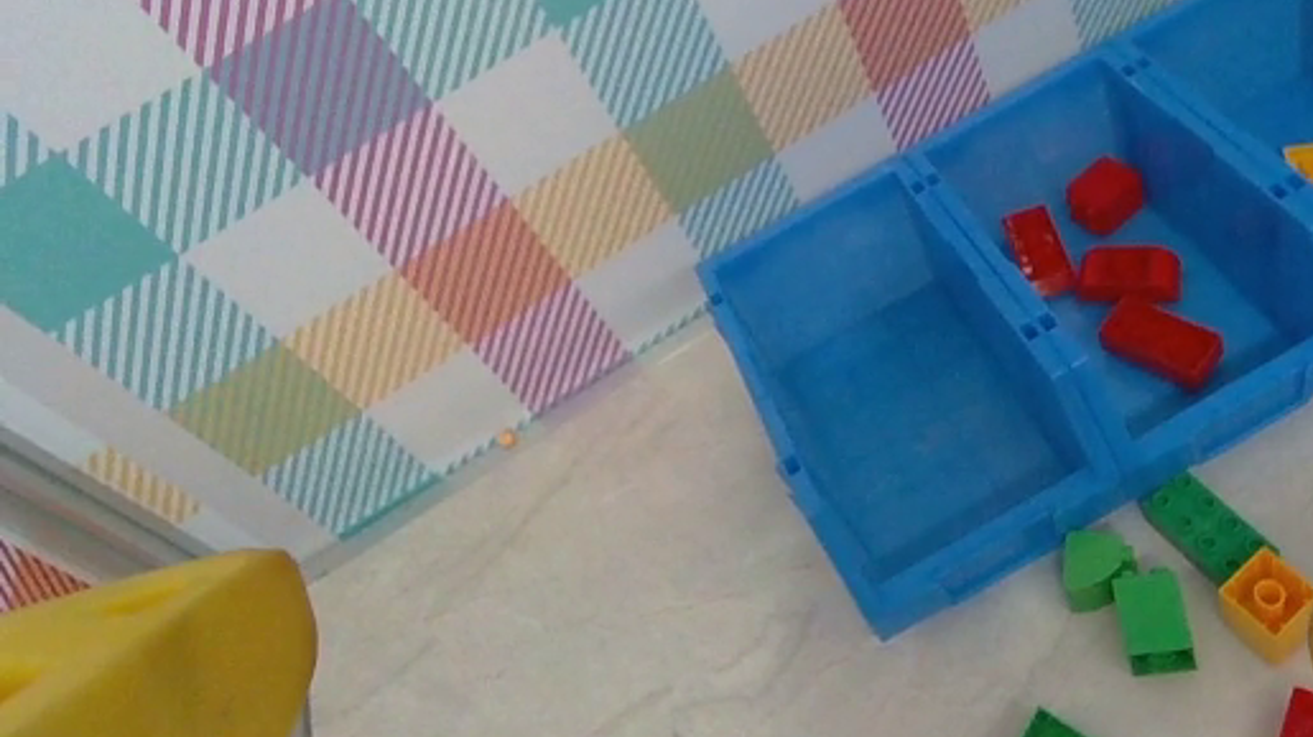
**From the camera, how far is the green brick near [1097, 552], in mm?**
519 mm, roughly.

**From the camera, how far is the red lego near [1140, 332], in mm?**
597 mm, roughly.

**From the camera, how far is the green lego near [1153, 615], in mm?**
487 mm, roughly.

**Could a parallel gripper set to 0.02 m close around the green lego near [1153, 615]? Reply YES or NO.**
NO

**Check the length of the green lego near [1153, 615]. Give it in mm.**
Around 47 mm long.

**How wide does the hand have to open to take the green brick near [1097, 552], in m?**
0.033 m, roughly.

